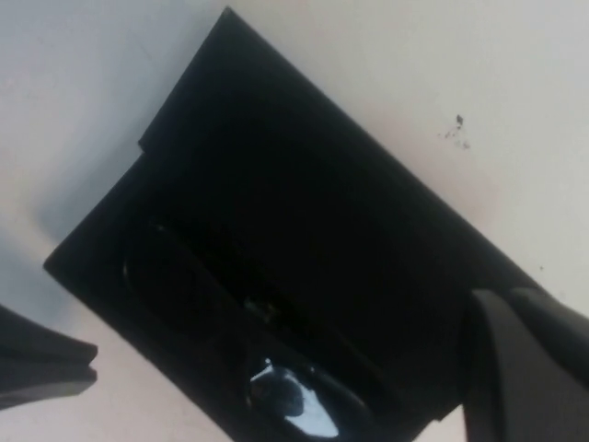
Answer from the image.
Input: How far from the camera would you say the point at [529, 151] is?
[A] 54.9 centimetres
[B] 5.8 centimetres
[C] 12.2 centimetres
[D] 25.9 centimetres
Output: D
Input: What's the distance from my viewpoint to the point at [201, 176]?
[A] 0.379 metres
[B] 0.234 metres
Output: B
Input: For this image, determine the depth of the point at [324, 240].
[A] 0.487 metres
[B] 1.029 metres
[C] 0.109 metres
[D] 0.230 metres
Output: D
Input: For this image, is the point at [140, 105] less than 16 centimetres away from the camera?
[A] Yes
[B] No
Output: B
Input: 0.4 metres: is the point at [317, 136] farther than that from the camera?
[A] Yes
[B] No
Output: B
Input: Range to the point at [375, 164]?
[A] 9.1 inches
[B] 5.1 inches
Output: A
